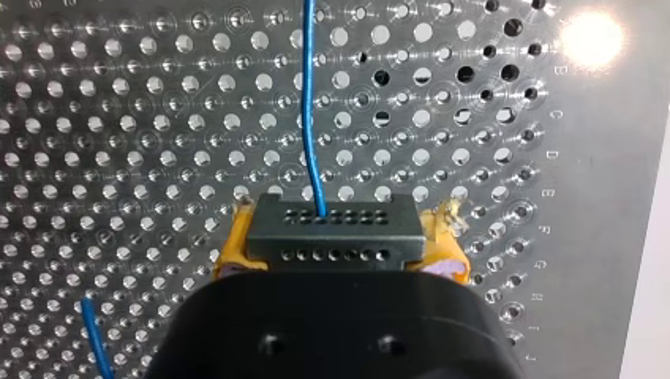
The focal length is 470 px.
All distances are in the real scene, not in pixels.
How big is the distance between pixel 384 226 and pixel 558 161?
0.16 meters

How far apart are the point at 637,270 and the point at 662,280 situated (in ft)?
0.06

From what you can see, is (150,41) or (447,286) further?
(150,41)

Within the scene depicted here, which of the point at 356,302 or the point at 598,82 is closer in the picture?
the point at 356,302

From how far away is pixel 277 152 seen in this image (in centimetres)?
25.7

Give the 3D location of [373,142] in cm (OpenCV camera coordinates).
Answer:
(2.1, -2.7, 24.7)

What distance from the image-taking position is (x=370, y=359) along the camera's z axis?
0.07 meters

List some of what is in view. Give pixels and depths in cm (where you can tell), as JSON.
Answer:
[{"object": "blue cable", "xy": [310, 101]}, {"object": "connector", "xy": [331, 229], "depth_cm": 11.8}]

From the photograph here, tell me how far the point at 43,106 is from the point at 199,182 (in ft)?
0.32

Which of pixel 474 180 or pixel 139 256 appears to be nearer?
pixel 474 180

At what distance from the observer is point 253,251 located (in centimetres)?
11.8

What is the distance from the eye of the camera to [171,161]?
0.27 meters

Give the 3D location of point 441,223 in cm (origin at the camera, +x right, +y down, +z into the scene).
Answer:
(3.0, 0.8, 13.0)

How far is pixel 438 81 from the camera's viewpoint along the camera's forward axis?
232 mm

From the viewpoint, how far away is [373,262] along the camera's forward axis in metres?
0.12

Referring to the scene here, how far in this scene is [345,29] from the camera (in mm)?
230

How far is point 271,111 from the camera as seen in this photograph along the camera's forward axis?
9.84 inches
